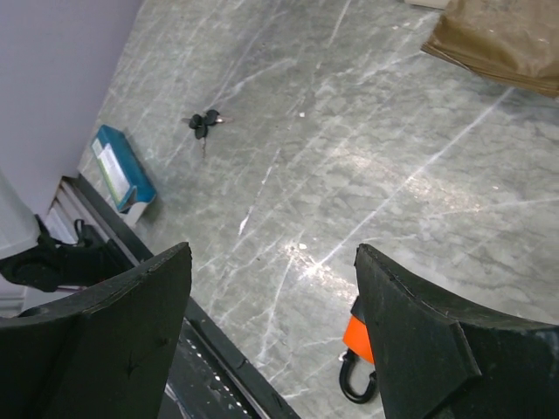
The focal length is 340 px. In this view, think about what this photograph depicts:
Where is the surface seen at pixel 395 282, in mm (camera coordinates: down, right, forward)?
(21, 31, 98)

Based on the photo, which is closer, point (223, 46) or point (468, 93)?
point (468, 93)

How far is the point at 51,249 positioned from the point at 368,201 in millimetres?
442

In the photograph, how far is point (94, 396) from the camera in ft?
0.249

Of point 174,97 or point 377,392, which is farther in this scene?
point 174,97

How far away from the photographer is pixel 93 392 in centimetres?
7.5

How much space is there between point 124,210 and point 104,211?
14.8cm

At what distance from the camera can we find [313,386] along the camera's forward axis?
0.307 metres

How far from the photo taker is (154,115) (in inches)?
22.14

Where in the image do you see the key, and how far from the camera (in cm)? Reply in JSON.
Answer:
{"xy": [210, 119], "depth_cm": 46.2}

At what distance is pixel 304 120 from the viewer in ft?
1.213

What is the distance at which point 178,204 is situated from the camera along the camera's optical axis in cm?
47.7

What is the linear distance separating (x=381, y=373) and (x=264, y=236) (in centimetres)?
26.8

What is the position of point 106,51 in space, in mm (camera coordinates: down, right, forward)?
(-320, -367, 695)

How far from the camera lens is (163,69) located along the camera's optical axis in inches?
22.51

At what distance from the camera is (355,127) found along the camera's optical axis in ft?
1.084

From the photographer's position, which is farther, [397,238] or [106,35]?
[106,35]

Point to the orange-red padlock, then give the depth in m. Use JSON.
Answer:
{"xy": [356, 339], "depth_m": 0.269}

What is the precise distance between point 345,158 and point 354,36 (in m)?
0.131
